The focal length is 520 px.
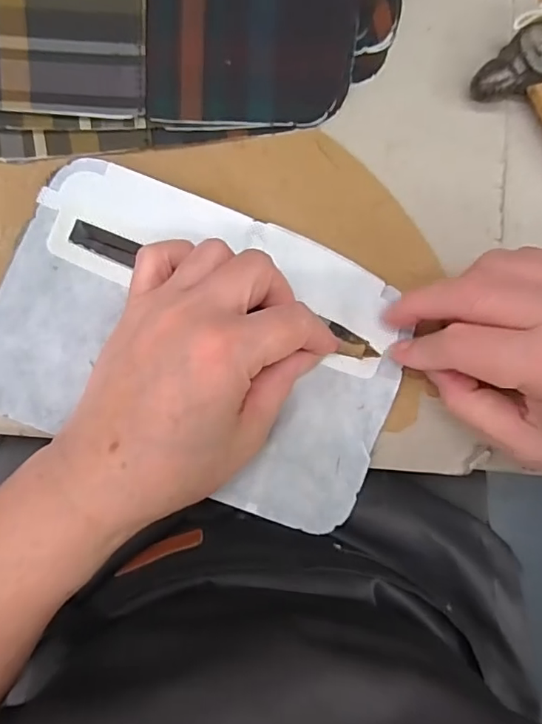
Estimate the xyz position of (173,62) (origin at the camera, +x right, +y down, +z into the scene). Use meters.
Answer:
(-0.046, -0.139, 0.228)

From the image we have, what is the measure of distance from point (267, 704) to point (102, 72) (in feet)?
0.922

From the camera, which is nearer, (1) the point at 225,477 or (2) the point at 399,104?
(1) the point at 225,477

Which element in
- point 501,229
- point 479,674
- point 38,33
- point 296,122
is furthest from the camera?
point 479,674

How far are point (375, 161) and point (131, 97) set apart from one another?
0.127 metres

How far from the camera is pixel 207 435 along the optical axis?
0.654ft

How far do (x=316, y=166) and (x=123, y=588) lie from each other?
303mm

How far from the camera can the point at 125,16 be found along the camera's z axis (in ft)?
0.713

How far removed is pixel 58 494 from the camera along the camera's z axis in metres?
0.194

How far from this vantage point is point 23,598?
195 millimetres

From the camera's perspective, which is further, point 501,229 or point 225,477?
point 501,229

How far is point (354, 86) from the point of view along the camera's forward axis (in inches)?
10.48

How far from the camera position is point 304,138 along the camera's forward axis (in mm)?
260

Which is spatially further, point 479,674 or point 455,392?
point 479,674

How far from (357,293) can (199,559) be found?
0.726 ft

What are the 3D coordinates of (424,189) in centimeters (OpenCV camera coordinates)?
(7.9, -9.1, 27.7)

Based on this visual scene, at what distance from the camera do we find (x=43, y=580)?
19.4 centimetres

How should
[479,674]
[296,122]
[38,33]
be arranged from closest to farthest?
[38,33], [296,122], [479,674]

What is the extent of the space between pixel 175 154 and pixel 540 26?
190mm

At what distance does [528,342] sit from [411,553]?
27.4 centimetres

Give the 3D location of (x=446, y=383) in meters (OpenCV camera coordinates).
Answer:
(0.080, 0.009, 0.253)

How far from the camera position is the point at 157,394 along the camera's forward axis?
0.194 metres

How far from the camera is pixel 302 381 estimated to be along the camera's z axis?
25.6 centimetres
